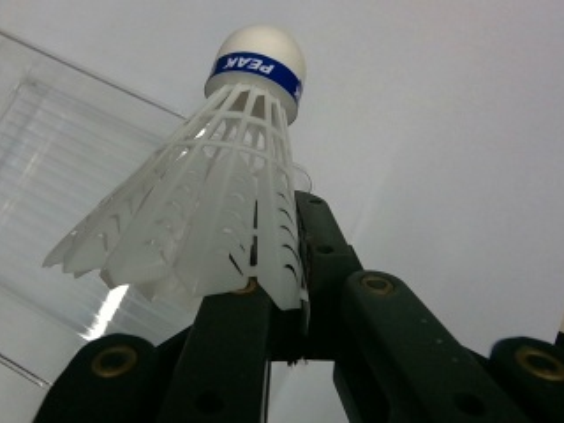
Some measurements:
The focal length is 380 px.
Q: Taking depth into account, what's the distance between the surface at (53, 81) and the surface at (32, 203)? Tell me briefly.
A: Just about 9.8 centimeters.
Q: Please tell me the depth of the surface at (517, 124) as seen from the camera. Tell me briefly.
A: 29.0 centimeters or so.
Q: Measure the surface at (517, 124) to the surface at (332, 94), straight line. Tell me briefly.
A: Around 13.5 centimeters, point to point.
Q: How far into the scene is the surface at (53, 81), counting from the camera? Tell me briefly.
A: Approximately 28.7 centimeters.
